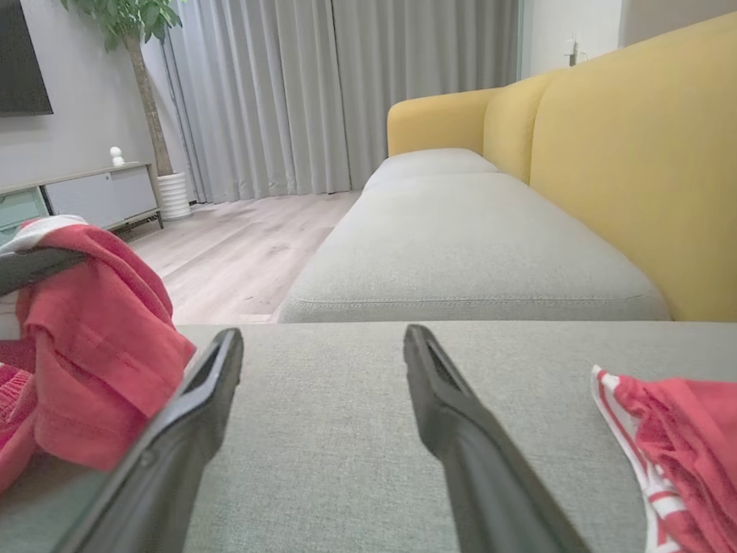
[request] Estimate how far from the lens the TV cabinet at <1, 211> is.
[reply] 171.0 centimeters.
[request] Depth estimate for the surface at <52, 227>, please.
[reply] Close to 17.6 centimeters.
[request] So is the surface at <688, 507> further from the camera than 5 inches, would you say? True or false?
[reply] True
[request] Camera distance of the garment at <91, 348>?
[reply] It's roughly 18.2 centimeters from the lens.
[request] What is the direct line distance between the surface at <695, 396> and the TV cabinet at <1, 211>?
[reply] Roughly 246.9 centimeters.
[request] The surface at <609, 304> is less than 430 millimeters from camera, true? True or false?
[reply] False
